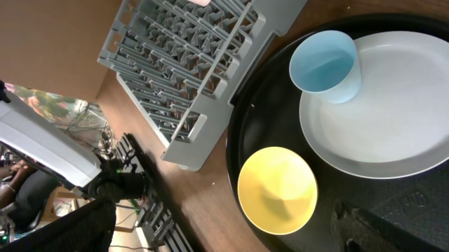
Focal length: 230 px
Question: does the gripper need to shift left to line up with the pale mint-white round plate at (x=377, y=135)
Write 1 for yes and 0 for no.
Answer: 0

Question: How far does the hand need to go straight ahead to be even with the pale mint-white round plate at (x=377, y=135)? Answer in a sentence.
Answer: Counting only the direction the gripper points, the pale mint-white round plate at (x=377, y=135) is ahead of the jaw tips by 189 millimeters.

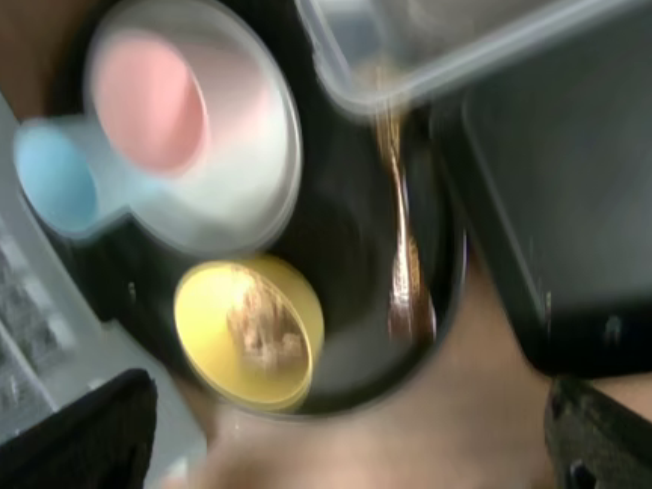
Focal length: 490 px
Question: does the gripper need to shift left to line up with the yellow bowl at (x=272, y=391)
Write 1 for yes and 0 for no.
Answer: 1

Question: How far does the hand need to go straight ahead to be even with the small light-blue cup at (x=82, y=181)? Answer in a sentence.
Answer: Counting only the direction the gripper points, the small light-blue cup at (x=82, y=181) is ahead of the jaw tips by 226 millimeters.

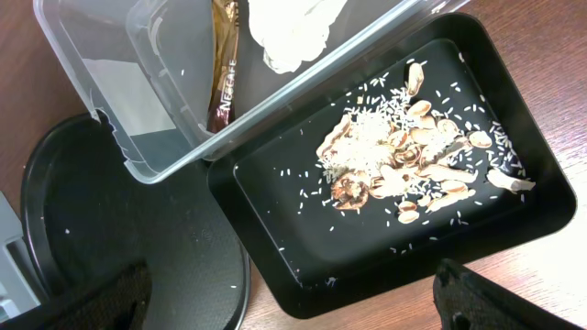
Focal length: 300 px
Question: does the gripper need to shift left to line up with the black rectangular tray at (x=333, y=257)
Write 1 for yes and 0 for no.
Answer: 0

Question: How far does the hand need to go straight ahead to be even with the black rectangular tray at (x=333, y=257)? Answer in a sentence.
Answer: Counting only the direction the gripper points, the black rectangular tray at (x=333, y=257) is ahead of the jaw tips by 182 millimeters.

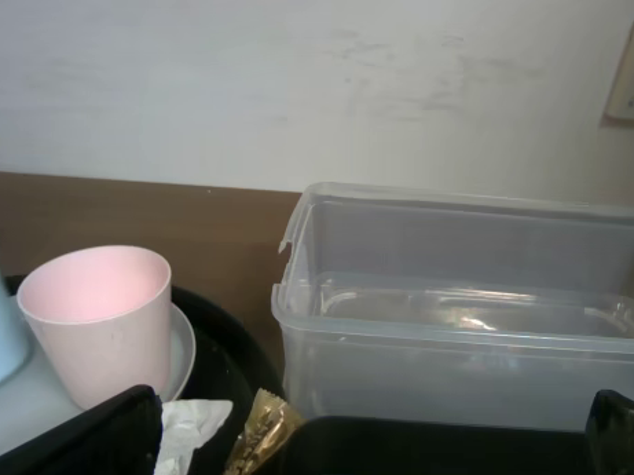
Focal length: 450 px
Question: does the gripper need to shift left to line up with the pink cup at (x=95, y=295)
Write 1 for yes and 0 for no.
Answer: 1

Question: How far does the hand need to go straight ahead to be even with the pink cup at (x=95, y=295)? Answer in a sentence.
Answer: Counting only the direction the gripper points, the pink cup at (x=95, y=295) is ahead of the jaw tips by 183 millimeters.

